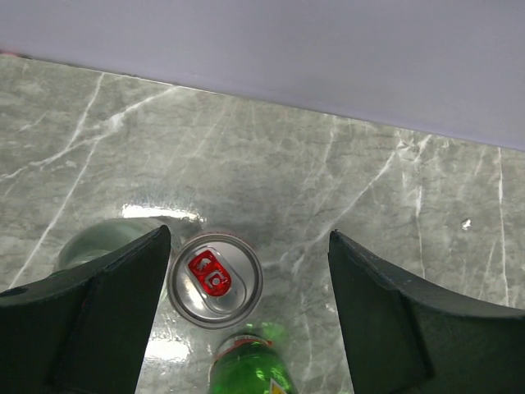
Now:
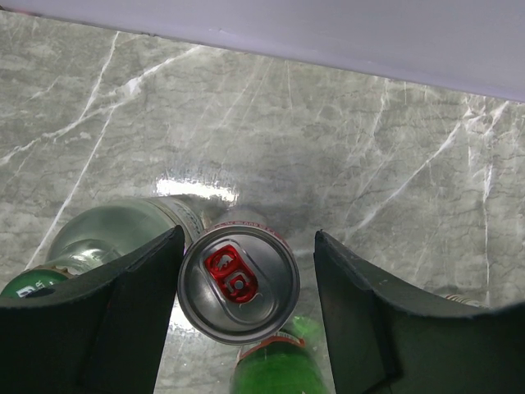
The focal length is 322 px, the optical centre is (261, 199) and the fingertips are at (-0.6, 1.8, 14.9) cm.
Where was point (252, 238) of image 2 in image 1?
[227, 245]
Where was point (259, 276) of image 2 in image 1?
[232, 274]
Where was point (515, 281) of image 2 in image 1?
[445, 282]
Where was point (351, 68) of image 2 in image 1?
[305, 107]
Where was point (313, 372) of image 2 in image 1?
[283, 369]
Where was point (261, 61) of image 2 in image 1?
[229, 101]
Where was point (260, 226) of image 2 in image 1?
[234, 236]
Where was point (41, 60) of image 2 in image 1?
[30, 97]
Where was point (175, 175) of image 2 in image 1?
[154, 198]
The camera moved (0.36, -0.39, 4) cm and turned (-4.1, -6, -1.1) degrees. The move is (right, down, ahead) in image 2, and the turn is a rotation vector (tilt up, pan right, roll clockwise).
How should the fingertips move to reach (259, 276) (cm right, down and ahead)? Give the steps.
In image 1: (232, 274)
Lens distortion: small
Without the rotation = (232, 274) rotated by (4.1, 6, 1.1) degrees = (265, 250)
Shift in y = 250 - 276 = -26 px
Pixels from centre = 250 - 199 = 51 px
Depth = (focal length * move down - pixels from centre * move ahead) / shift = (322 * (-0.39) - 51 * 4) / (-26) = (-125.58 - 204) / (-26) = -329.58 / (-26) = 12.7 cm
Right of the camera = (x - centre x) * depth / focal length = (259 - 261) * 12.7 / 322 = -0.1 cm
Down from the camera = (y - centre y) * depth / focal length = (276 - 199) * 12.7 / 322 = 3.0 cm
Offset = (right, down, depth) - fingertips = (-0.1, 3.0, 12.7) - (-0.6, 1.8, 14.9) = (0.5, 1.2, -2.2) cm
Between the fingers? yes
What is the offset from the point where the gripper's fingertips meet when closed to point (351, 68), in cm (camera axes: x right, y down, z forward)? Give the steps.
In image 1: (305, 107)
Lens distortion: small
Without the rotation = (305, 107) rotated by (4.1, 6, 1.1) degrees = (344, 81)
Shift in y = 81 - 68 = 13 px
Pixels from centre = 81 - 199 = -118 px
Depth = (focal length * move down - pixels from centre * move ahead) / shift = (322 * (-0.39) - (-118) * 4) / 13 = (-125.58 - (-472)) / 13 = 346.42 / 13 = 26.6 cm
Right of the camera = (x - centre x) * depth / focal length = (351 - 261) * 26.6 / 322 = 7.4 cm
Down from the camera = (y - centre y) * depth / focal length = (68 - 199) * 26.6 / 322 = -10.8 cm
Offset = (right, down, depth) - fingertips = (7.4, -10.8, 26.6) - (-0.6, 1.8, 14.9) = (8.0, -12.6, 11.7) cm
Between the fingers? no
